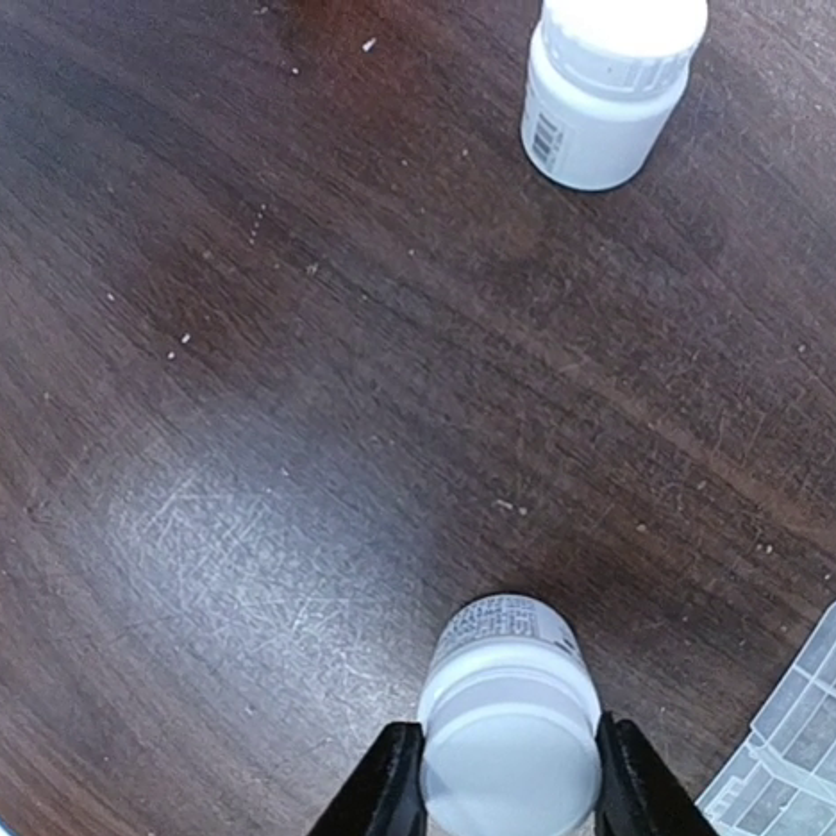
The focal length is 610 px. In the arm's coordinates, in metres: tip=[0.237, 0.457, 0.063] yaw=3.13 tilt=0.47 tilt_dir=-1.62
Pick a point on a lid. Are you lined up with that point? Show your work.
Lid: at (513, 776)
Going straight down, the gripper lands at: (509, 748)
Gap right in the image ≈ 0.001 m
Gap up in the image ≈ 0.000 m
Image right, in the arm's axes = (cos(yaw), sin(yaw)) = (cos(3.13), sin(3.13)) = (-1.000, 0.012)
Image up, in the arm's axes = (-sin(yaw), cos(yaw)) = (-0.012, -1.000)
Move = gap right · image right + gap up · image up = 0.001 · (-1.000, 0.012) + 0.000 · (-0.012, -1.000) = (-0.001, 0.000) m
Target = tip + move = (0.237, 0.457) + (-0.001, 0.000) = (0.236, 0.457) m
Length of the move = √((-0.001)² + 0.000²) = 0.001 m
Lined up (within 0.02 m)? 0.001 < 0.02, so yes
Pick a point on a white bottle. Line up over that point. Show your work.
White bottle: at (608, 70)
Going straight down, the gripper lands at: (509, 748)
Gap right in the image ≈ 0.020 m
Gap up in the image ≈ 0.115 m
Image right, in the arm's axes = (cos(yaw), sin(yaw)) = (cos(3.13), sin(3.13)) = (-1.000, 0.012)
Image up, in the arm's axes = (-sin(yaw), cos(yaw)) = (-0.012, -1.000)
Move = gap right · image right + gap up · image up = 0.020 · (-1.000, 0.012) + 0.115 · (-0.012, -1.000) = (-0.021, -0.115) m
Target = tip + move = (0.237, 0.457) + (-0.021, -0.115) = (0.216, 0.342) m
Length of the move = √((-0.021)² + (-0.115)²) = 0.117 m
Lined up before the move (within 0.02 m)? 0.117 ≥ 0.02, so no
